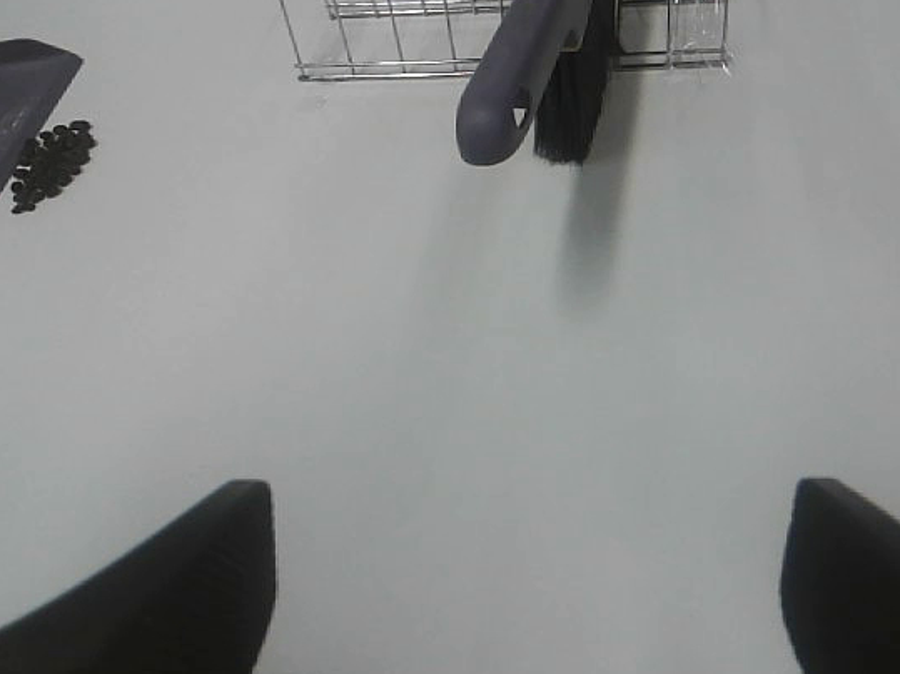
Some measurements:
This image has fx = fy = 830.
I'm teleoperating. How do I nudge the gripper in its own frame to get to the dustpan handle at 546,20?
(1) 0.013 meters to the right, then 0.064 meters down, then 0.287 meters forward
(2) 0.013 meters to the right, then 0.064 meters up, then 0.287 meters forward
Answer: 2
